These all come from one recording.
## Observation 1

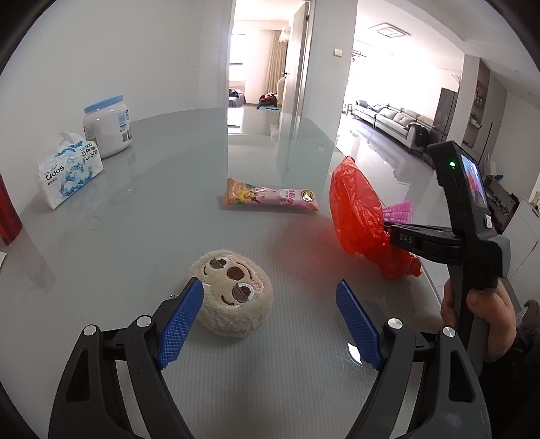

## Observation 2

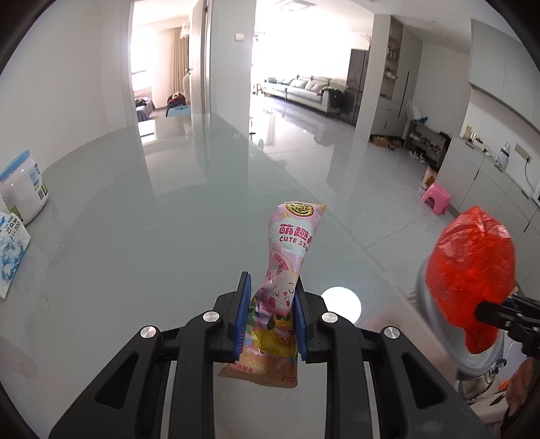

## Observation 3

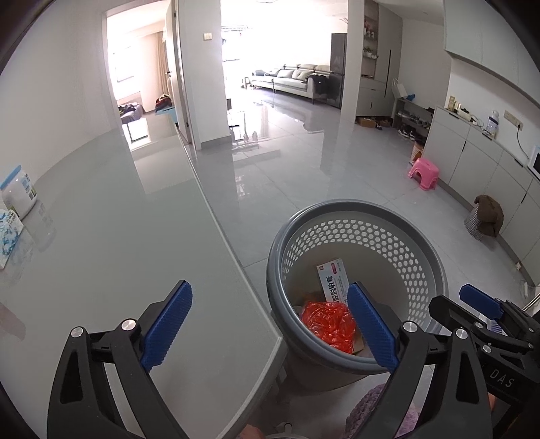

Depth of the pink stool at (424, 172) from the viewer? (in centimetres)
Its depth is about 159.6 centimeters.

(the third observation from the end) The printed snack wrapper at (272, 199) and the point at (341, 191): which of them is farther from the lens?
The printed snack wrapper at (272, 199) is farther.

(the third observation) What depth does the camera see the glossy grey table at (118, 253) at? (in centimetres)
Depth: 22.7 centimeters.

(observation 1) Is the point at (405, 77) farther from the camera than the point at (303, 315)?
Yes

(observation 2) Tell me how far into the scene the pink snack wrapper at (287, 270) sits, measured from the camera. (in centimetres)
The pink snack wrapper at (287, 270) sits about 10.0 centimeters away.

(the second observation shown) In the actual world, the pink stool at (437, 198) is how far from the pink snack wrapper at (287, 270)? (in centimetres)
Straight line: 233.5 centimeters.

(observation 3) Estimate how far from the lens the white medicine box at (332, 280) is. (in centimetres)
Looks like 36.4 centimeters.

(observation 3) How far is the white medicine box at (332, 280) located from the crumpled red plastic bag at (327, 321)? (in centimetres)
Looks like 7.9 centimeters.

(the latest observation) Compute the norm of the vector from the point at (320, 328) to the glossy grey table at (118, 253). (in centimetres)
~32.8 centimeters

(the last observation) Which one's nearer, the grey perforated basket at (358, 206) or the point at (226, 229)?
Looks like the grey perforated basket at (358, 206).

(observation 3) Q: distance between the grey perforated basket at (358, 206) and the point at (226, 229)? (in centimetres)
roughly 105.9 centimeters

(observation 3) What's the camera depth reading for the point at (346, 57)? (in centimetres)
That's 231.6 centimeters.

